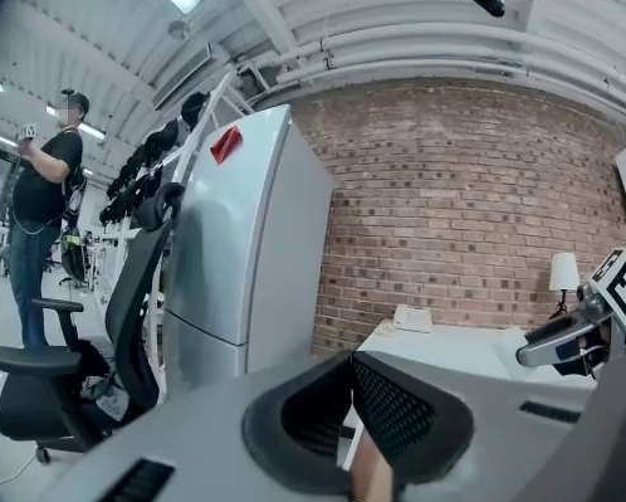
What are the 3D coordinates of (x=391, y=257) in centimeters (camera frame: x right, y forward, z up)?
(40.0, 91.1, -3.0)

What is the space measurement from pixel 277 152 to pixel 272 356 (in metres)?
0.721

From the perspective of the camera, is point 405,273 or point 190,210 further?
point 405,273

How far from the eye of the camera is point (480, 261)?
2.300ft

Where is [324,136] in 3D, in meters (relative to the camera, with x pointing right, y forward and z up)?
(0.064, 1.259, 0.823)

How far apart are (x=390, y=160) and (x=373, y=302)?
0.830 metres

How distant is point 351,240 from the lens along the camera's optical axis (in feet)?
3.368

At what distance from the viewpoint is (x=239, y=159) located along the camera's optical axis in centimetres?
64.7

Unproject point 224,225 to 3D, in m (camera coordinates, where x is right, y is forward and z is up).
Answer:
(-0.289, 0.606, 0.082)

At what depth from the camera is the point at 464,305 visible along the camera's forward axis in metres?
0.703

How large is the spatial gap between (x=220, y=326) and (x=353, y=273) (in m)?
0.680

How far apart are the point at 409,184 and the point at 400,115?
21.85 inches

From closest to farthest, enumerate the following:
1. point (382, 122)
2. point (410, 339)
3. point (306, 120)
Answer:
1. point (410, 339)
2. point (382, 122)
3. point (306, 120)

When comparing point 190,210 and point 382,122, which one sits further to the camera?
point 382,122

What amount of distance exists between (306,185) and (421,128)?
33.79 inches

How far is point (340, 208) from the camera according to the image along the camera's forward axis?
1.095 metres

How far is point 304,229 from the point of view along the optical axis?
2.710 feet

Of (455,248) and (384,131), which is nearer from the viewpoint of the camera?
(455,248)

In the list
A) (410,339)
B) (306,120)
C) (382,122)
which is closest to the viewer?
(410,339)

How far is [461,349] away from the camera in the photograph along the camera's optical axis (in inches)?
16.71

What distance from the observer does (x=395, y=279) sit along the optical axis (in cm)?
88.2

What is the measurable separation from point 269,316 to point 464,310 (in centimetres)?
86.9

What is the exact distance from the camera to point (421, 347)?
451 mm
